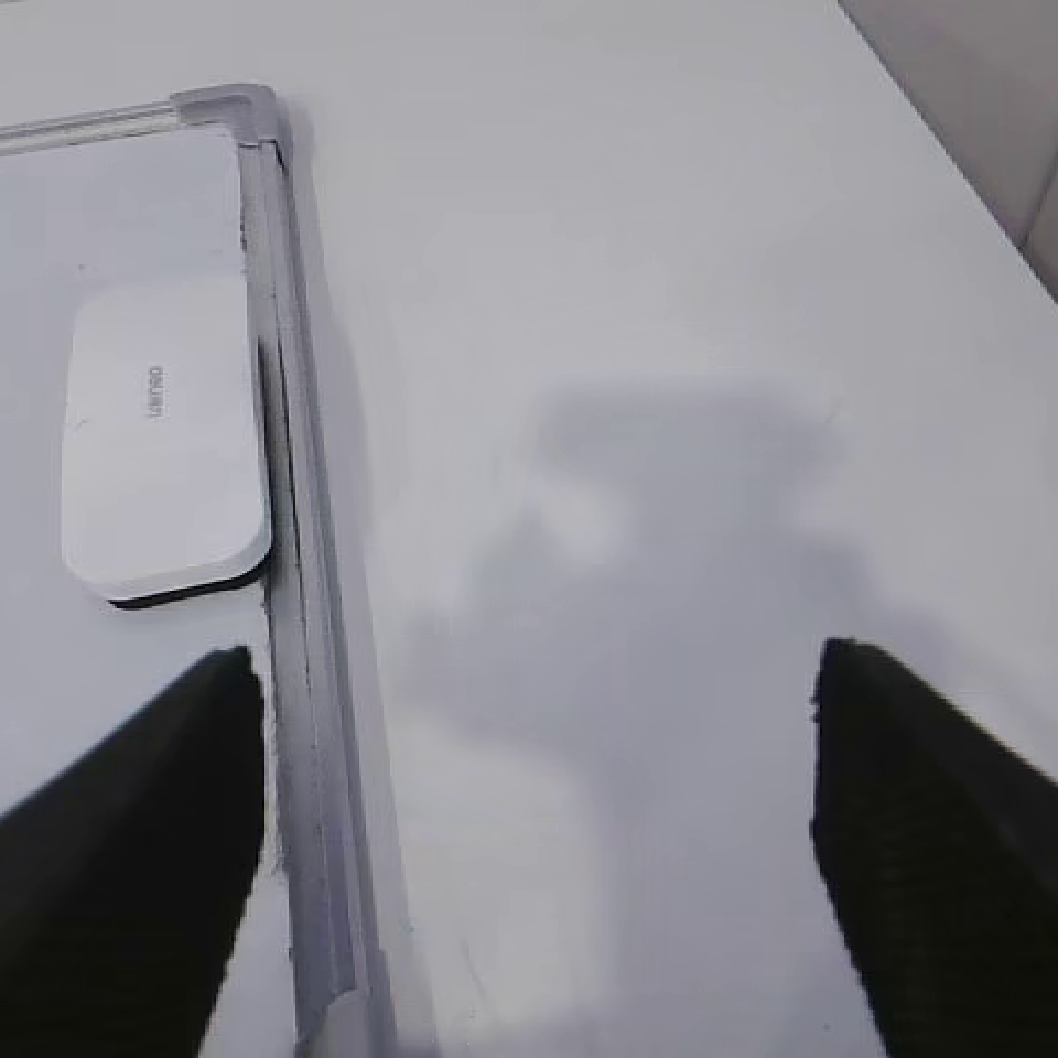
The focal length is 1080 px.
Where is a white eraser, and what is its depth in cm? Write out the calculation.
Position in the image: (166, 505)
Edges: (62, 449), (260, 432)
Apparent size = √((260 - 62)² + (449 - 432)²) = 199 px
Real size ≈ 6.2 cm
Distance = focal length · real size / apparent size = 1080 · 6.2 / 199 = 33.6 cm
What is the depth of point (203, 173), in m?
0.48
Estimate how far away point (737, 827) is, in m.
0.30
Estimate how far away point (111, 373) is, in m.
0.36
